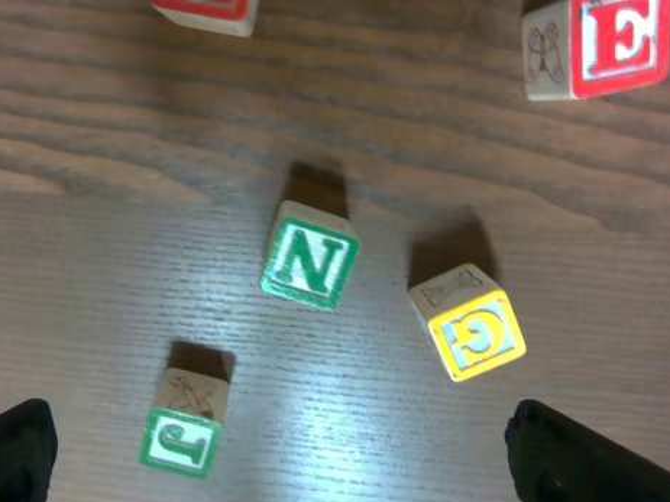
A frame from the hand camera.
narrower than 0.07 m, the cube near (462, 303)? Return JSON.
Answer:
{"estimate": true}
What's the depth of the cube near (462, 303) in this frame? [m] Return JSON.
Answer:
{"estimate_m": 0.172}
